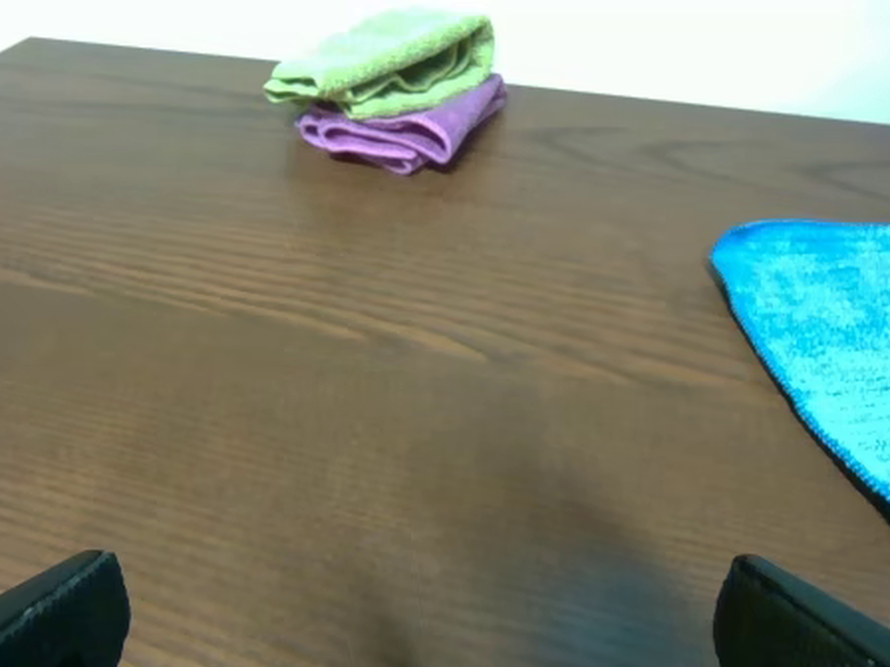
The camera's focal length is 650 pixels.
Question: Is the purple cloth at x=400, y=141 on the left or right of the gripper as seen in the photo?
Answer: left

Question: I want to know how far the purple cloth at x=400, y=141 is from the camera.
Answer: 17.3 in

Question: Would the jaws have to travel up or down in the wrist-cam image to be aimed directly at the purple cloth at x=400, y=141?
Answer: up

